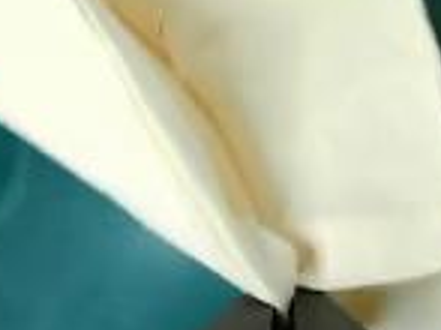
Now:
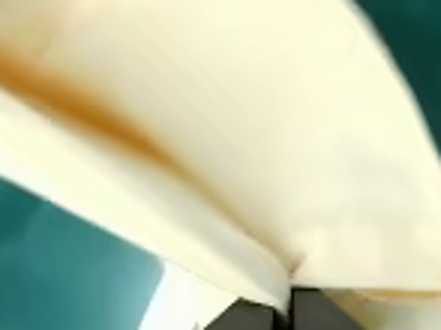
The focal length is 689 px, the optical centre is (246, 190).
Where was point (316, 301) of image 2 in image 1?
on the gripper
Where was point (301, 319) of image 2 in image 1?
on the gripper
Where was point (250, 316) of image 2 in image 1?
on the gripper
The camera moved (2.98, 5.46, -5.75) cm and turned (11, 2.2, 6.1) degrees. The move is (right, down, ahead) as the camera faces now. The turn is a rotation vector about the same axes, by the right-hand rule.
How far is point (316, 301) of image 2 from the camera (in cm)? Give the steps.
In image 1: it moves with the camera, so can't triangulate
Depth ≈ 14.9 cm
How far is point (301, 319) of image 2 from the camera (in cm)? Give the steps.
In image 1: it moves with the camera, so can't triangulate
Depth ≈ 14.0 cm
